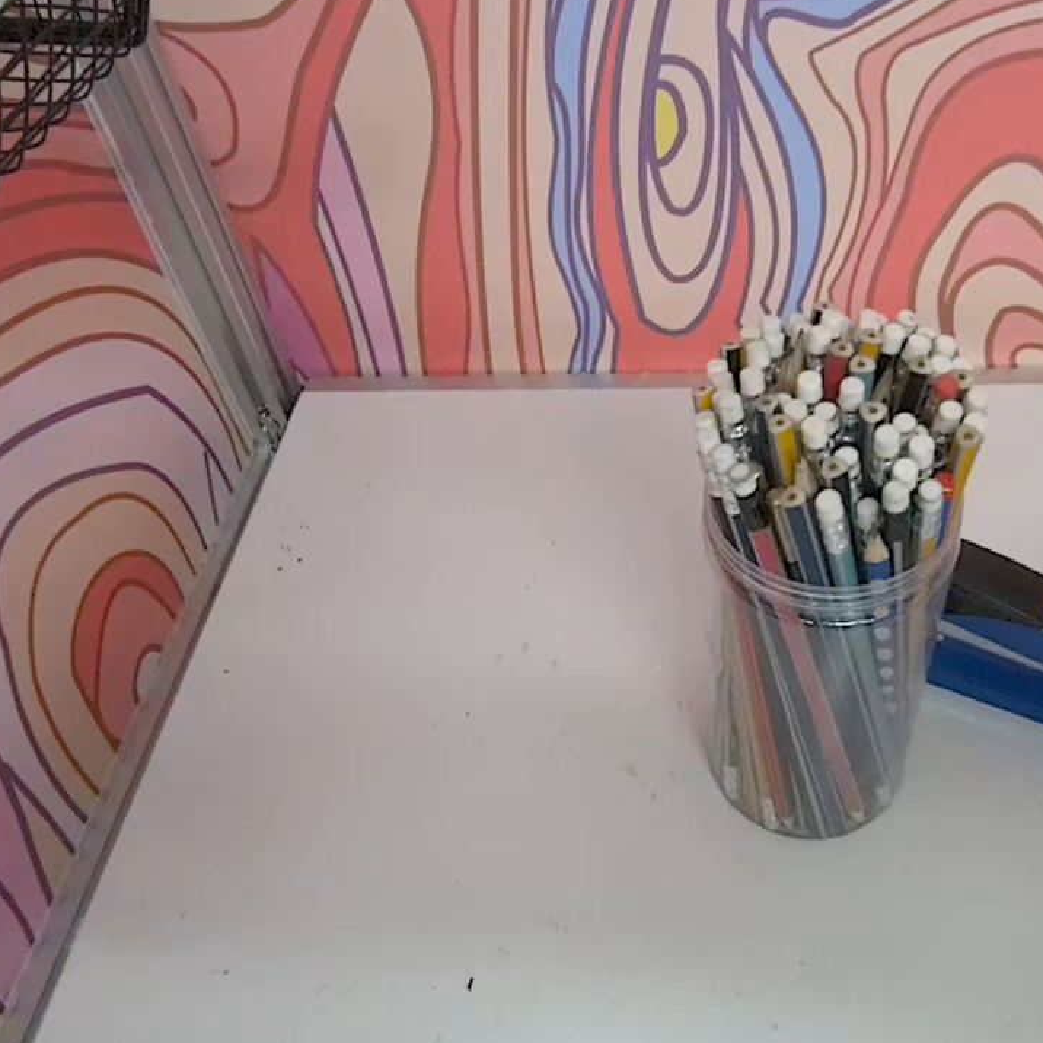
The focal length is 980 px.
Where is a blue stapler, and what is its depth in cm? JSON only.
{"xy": [1037, 651], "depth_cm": 40.6}
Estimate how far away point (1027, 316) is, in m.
0.571
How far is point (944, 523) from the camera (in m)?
0.288
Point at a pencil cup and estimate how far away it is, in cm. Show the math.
Location: (813, 651)
Edges: (716, 670), (926, 677)
Span in the image = sqrt((926 - 716)^2 + (677 - 670)^2) = 210 px
Real span ≈ 7.5 cm
Depth = focal length * real span / span in the image = 980 * 7.5 / 210 = 35.0 cm
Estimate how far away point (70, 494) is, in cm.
47.5
